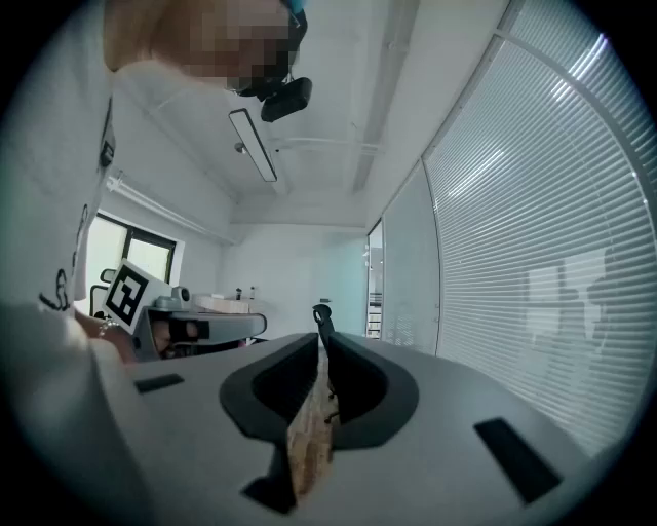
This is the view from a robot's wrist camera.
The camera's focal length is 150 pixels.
**Question:** Of the spot at (x=363, y=159) and the spot at (x=351, y=240), which is a longer way from the camera? Answer in JSON.
**Answer:** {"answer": "spot at (x=351, y=240)"}

**Question:** What's the distance from my viewpoint to the spot at (x=304, y=157)? Give it in metres. Answer in JSON.
**Answer:** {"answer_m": 2.53}

**Question:** Can you tell me which is farther away, the spot at (x=263, y=187) or the spot at (x=311, y=160)? Answer in JSON.
**Answer:** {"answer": "spot at (x=263, y=187)"}

**Question:** How far into the scene is the spot at (x=404, y=180), counting from the camera? Give it in metres. Answer in JSON.
**Answer:** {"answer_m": 1.41}

**Question:** Depth of the spot at (x=267, y=234) from the viewer? Give it in metres. Answer in JSON.
**Answer:** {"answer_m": 3.15}

